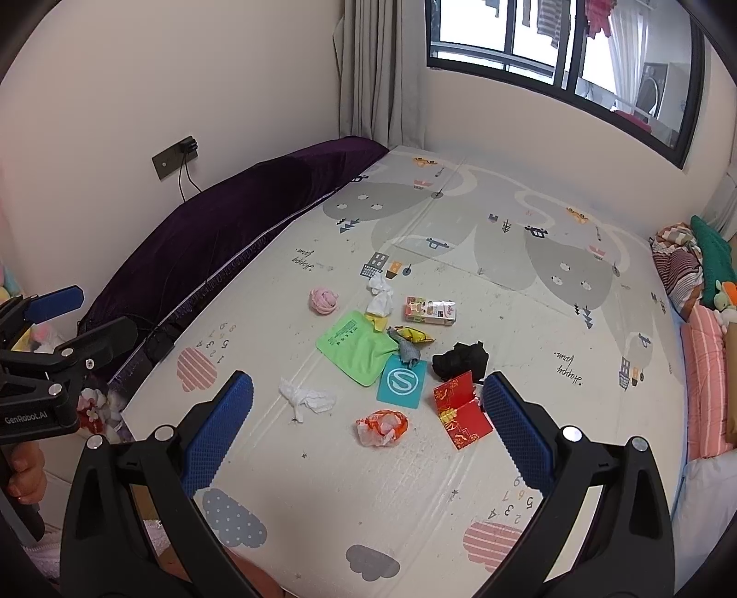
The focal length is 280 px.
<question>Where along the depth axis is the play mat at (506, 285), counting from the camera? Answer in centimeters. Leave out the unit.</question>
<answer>74.7</answer>
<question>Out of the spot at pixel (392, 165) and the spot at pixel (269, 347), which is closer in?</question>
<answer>spot at pixel (269, 347)</answer>
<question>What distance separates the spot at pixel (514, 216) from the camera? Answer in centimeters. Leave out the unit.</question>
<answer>98.6</answer>
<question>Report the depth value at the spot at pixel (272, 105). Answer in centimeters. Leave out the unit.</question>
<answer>97.0</answer>
